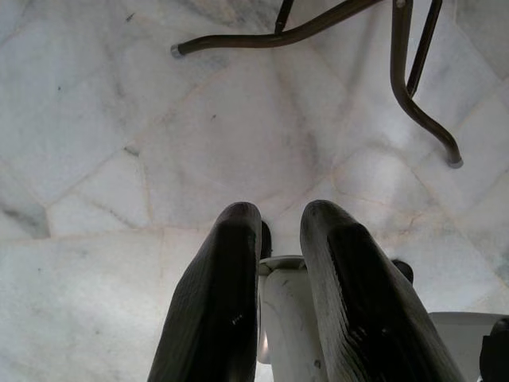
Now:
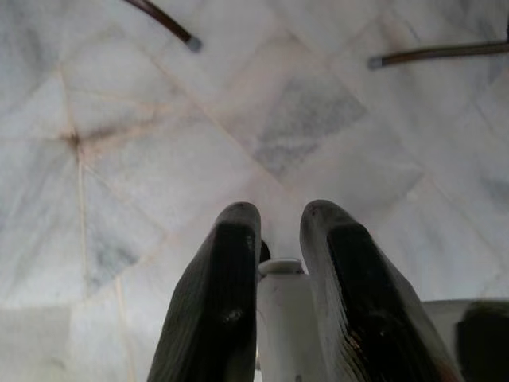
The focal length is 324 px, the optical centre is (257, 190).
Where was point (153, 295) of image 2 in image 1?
[73, 305]
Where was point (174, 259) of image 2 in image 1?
[97, 272]
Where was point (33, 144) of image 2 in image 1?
out of view
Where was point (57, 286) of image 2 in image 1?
out of view
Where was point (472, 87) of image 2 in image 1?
hidden
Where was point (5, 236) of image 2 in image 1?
out of view
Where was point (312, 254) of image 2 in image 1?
on the gripper
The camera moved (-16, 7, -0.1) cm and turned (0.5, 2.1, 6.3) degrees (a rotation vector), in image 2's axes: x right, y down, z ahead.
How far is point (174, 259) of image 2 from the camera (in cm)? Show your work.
Same point in image 1: (97, 272)
Lens distortion: small
With the camera's turn undone = (97, 272) rotated by (-0.5, -2.1, -6.3) degrees = (92, 295)
Shift in x = 92 - 174 = -82 px
Pixels from centre = 92 - 257 = -165 px
Depth = (focal length * move right - pixels from centre * move ahead) / shift = (324 * (-16) - (-165) * (-0.1)) / (-82) = (-5184 - 16.5) / (-82) = -5200.5 / (-82) = 63.4 cm
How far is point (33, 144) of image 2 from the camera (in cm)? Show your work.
Same point in image 1: out of view, so can't triangulate
Depth ≈ 62.5 cm
